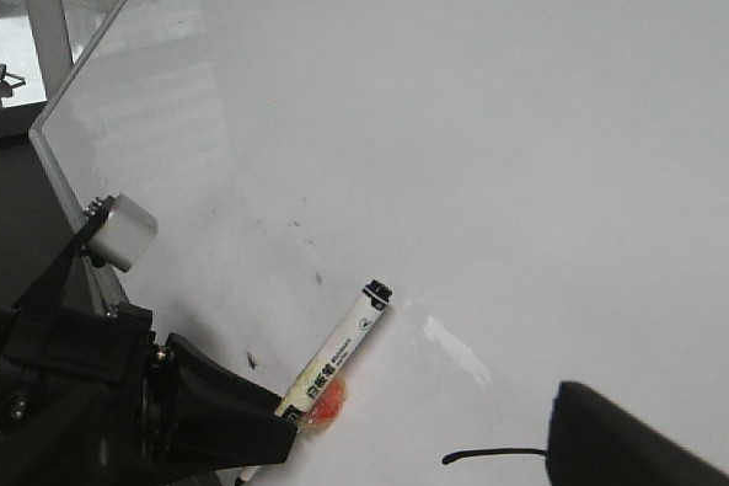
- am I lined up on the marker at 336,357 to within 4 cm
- No.
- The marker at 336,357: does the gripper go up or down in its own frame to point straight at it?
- Down.
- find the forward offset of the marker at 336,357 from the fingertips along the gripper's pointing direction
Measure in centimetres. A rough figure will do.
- 18 cm.
